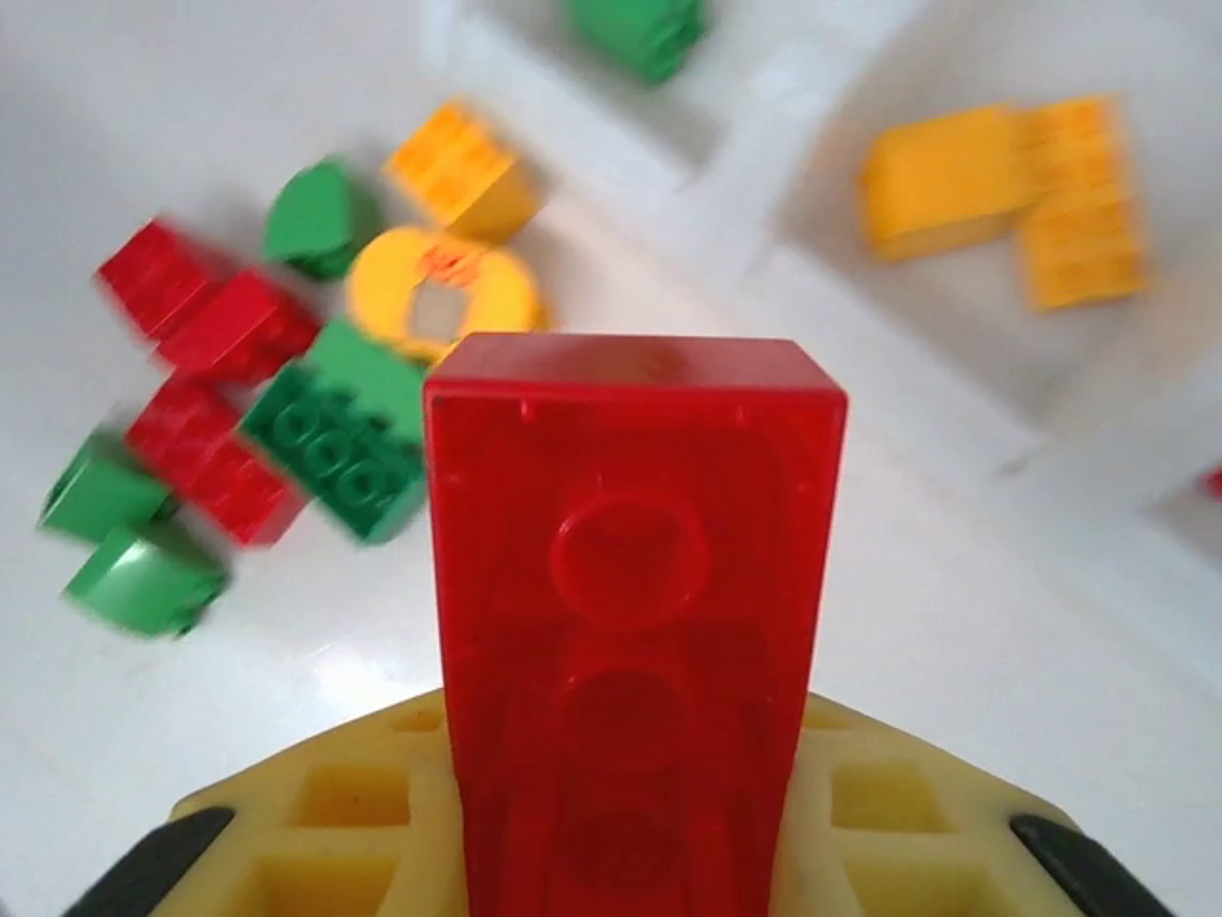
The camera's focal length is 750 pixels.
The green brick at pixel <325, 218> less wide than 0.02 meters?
No
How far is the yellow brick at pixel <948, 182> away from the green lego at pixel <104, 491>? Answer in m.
Going straight from the yellow brick at pixel <948, 182> to the green lego at pixel <104, 491> covers 0.296 meters.
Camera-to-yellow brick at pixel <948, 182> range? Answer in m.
In this image, the depth of the yellow brick at pixel <948, 182> is roughly 0.218 meters.
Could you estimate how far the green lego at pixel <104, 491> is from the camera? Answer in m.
The depth of the green lego at pixel <104, 491> is 0.263 meters.
